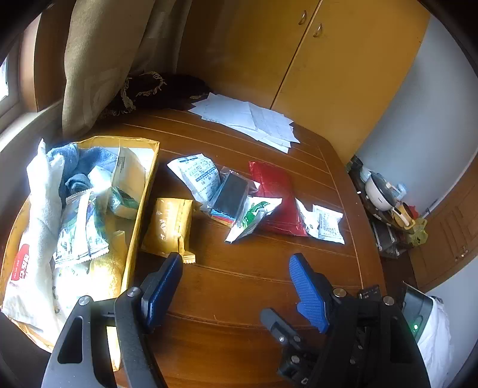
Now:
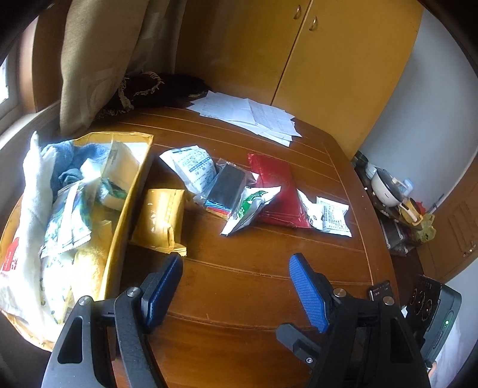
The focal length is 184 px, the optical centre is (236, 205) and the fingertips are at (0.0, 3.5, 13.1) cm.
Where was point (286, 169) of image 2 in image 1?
[285, 177]
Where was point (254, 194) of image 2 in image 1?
[258, 205]
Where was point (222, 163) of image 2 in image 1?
[225, 171]
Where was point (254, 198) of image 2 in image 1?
[258, 210]
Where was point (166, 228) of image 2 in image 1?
[176, 237]
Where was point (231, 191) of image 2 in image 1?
[235, 200]
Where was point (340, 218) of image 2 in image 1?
[334, 226]
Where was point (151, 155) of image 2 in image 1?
[157, 162]
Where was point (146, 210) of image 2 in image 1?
[155, 219]
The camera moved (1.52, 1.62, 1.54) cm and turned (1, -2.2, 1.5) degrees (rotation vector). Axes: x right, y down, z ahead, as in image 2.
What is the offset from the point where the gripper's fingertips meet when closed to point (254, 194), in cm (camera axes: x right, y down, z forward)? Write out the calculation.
Match in image 1: (258, 205)
Lens distortion: too large to triangulate
Estimated depth ≈ 21.2 cm
Right of the camera = (x - centre x) · depth / focal length = (254 - 236) · 21.2 / 184 = 2.1 cm
Down from the camera = (y - centre y) · depth / focal length = (194 - 205) · 21.2 / 184 = -1.3 cm
From the fingertips = (right, down, depth) - fingertips = (2.1, -1.3, 21.2) - (0.0, 3.5, 13.1) = (2.1, -4.8, 8.1) cm
Between the fingers? no
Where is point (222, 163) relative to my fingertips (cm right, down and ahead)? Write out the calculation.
Match in image 1: (225, 171)
Lens distortion: small
With the camera's turn undone = (225, 171) rotated by (-1, 2.2, -1.5) degrees = (231, 175)
Disparity in y = 175 - 163 = 12 px
Pixels from centre = 175 - 205 = -30 px
Depth = (focal length · move down - pixels from centre · move ahead) / disparity = (184 · 1.62 - (-30) · 1.54) / 12 = (298.08 - (-46.2)) / 12 = 344.28 / 12 = 28.7 cm
Right of the camera ≈ -2.2 cm
Down from the camera ≈ -6.8 cm
From the fingertips = (right, down, depth) - fingertips = (-2.2, -6.8, 28.7) - (0.0, 3.5, 13.1) = (-2.2, -10.3, 15.6) cm
Between the fingers? no
